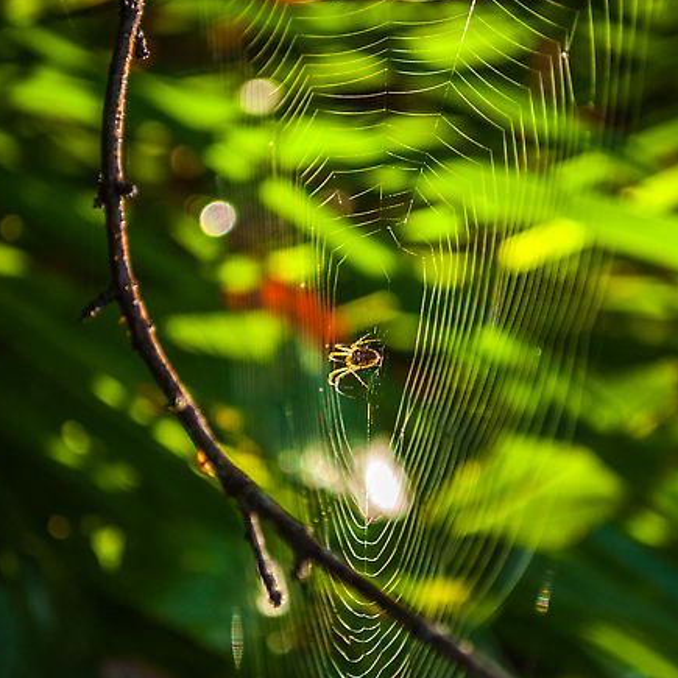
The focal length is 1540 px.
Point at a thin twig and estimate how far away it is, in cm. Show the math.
Location: (264, 558)
Endpoints: (245, 507), (279, 608)
Span in pixels = sqrt((279 - 245)**2 + (608 - 507)**2) = 107 px
Physical span ~ 2.6 cm
Depth = focal length * physical span / span in pixels = 1540 * 2.6 / 107 = 37.4 cm
